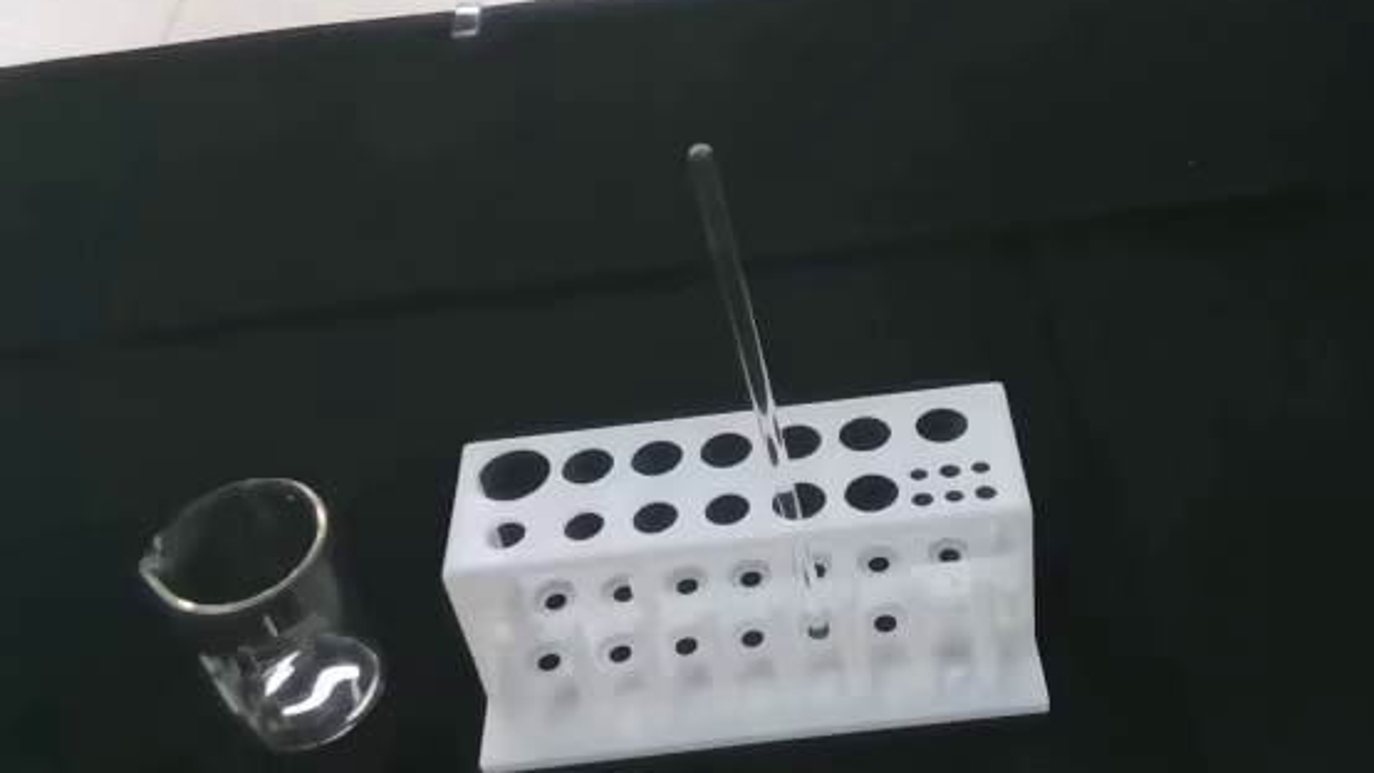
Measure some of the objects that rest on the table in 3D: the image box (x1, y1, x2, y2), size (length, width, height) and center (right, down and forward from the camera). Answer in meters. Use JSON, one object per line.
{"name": "glass beaker", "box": [139, 478, 384, 751], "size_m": [0.067, 0.066, 0.097], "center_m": [-0.168, 0.096, 0.642]}

